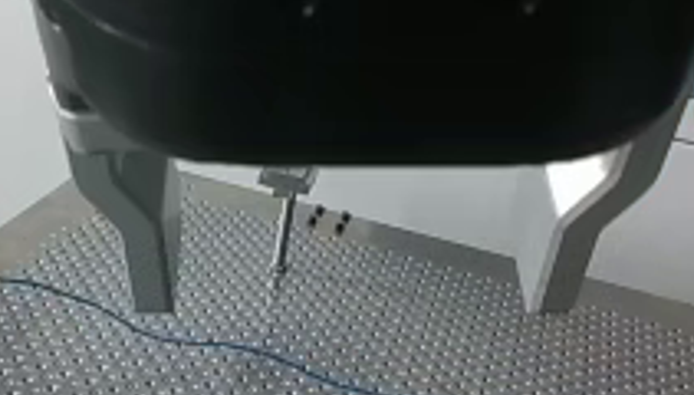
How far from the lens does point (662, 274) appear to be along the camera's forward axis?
4.862 ft

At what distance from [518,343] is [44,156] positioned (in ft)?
3.466

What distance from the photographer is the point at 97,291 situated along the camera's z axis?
839 mm

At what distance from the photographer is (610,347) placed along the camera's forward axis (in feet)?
2.999

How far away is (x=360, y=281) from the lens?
3.087 ft

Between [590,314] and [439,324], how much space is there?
0.164 meters

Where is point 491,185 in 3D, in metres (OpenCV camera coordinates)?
(0.213, -0.016, 1.498)

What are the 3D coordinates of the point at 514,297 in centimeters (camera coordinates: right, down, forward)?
(16.0, 9.6, 96.5)

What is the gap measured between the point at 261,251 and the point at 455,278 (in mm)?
191

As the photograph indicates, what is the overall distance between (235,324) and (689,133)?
2.741ft

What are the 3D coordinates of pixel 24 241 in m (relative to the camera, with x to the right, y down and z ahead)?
(-0.293, 0.040, 0.891)

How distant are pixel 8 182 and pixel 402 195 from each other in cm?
70.3

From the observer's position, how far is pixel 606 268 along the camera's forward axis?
1500 mm

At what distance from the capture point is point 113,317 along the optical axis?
2.638 feet

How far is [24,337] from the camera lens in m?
0.758

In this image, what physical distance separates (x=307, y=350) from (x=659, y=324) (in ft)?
1.197

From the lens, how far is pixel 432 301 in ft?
3.054

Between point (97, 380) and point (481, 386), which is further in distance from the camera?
point (481, 386)

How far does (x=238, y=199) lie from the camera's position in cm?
105.7
